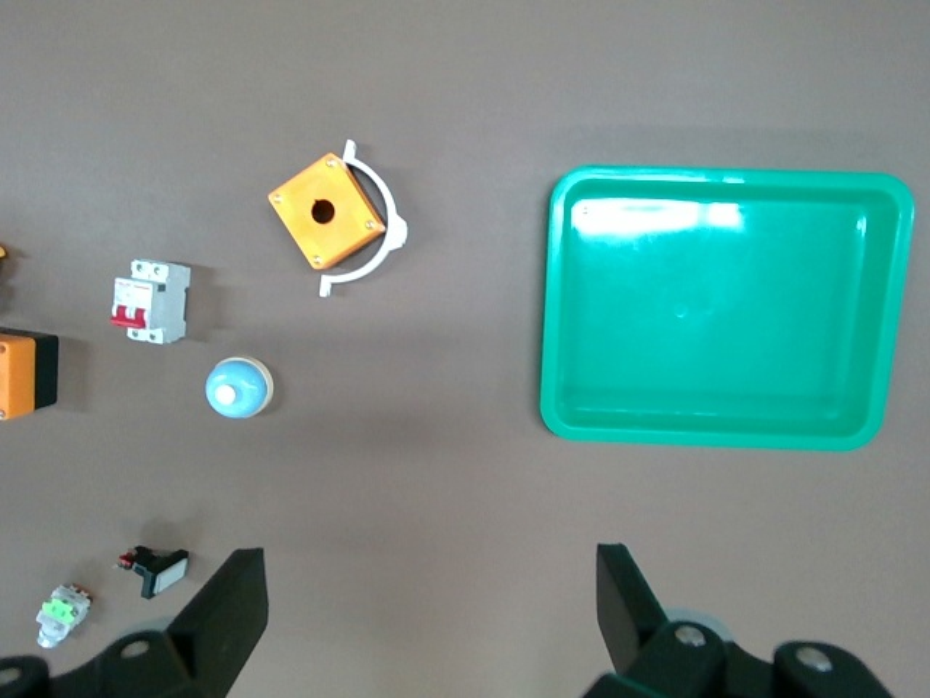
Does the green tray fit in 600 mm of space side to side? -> yep
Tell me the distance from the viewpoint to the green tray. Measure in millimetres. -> 551 mm
